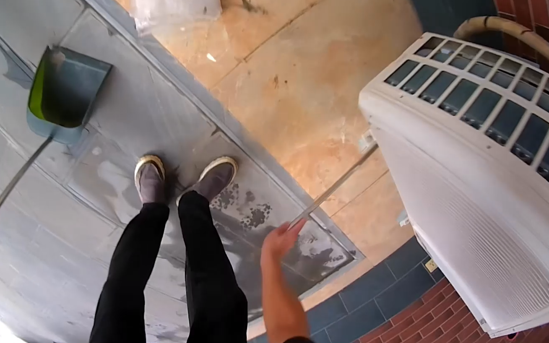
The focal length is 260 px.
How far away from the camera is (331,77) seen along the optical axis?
2.631ft

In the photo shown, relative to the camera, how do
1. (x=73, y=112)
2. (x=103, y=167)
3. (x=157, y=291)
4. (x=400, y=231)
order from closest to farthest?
(x=73, y=112) → (x=103, y=167) → (x=157, y=291) → (x=400, y=231)

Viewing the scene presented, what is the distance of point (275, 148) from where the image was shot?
87.9 centimetres

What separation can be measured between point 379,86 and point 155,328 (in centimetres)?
192.7

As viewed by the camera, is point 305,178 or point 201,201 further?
point 305,178

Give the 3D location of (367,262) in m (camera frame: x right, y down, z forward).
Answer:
(0.625, 0.601, 1.551)

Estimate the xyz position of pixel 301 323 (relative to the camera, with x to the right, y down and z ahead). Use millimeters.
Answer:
(62, 312, 462)

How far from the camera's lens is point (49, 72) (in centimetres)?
51.1

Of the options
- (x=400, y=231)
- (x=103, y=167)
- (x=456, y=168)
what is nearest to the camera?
(x=456, y=168)

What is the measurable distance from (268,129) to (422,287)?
140.2 cm

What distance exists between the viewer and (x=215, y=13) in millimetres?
573

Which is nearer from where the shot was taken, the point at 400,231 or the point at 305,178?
the point at 305,178

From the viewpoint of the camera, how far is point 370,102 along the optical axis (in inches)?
22.60

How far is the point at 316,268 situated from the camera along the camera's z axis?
1.43 m

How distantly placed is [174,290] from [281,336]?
103.4 centimetres

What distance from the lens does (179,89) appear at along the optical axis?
2.306 feet

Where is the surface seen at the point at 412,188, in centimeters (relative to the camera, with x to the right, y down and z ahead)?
(37.9, 4.8, 62.8)

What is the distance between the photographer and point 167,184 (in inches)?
33.24

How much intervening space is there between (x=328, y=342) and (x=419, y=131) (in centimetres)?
162.9

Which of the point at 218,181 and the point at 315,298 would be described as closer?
the point at 218,181

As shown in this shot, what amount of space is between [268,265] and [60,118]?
761 mm

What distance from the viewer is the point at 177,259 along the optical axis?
3.574ft

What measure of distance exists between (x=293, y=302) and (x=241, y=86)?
0.60 metres
